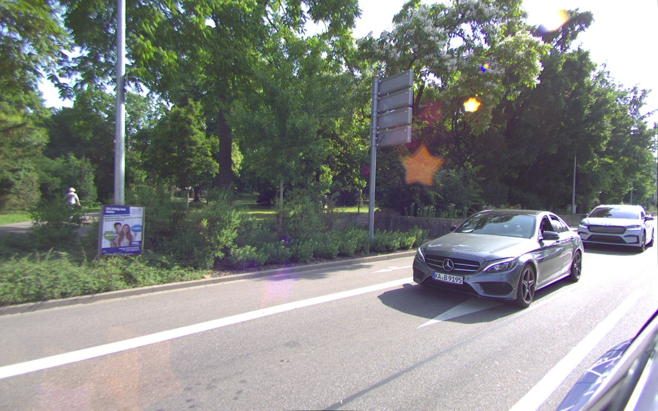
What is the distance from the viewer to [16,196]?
752 inches

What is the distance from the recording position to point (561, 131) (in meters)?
20.3

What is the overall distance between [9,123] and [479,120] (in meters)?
25.5

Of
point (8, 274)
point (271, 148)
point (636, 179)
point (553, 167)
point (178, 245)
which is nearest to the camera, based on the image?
point (8, 274)

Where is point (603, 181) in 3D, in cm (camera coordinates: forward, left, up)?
(2763, -2268, 158)

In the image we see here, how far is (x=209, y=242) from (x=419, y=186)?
34.4 feet

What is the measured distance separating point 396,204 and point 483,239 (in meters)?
9.73

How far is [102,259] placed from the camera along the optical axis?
5978 millimetres

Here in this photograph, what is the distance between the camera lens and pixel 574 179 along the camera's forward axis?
2821 cm

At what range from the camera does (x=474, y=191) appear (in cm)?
1882

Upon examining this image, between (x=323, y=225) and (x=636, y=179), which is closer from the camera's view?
(x=323, y=225)

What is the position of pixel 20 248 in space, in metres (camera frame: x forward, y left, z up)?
(7.16, 6.41, -0.96)

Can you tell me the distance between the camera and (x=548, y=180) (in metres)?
24.7

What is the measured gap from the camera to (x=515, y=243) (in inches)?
212

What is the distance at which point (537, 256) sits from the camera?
5.27 metres

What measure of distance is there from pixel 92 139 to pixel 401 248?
117ft

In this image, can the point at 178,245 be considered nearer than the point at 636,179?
Yes

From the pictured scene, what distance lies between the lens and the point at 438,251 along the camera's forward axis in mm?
5563

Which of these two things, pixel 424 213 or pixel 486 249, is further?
pixel 424 213

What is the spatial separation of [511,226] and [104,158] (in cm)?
3691

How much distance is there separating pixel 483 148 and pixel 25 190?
87.5 feet

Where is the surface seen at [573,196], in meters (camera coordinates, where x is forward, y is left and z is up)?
(28.15, -20.57, 0.43)

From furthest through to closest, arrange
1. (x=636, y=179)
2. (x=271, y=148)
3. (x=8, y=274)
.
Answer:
(x=636, y=179) > (x=271, y=148) > (x=8, y=274)
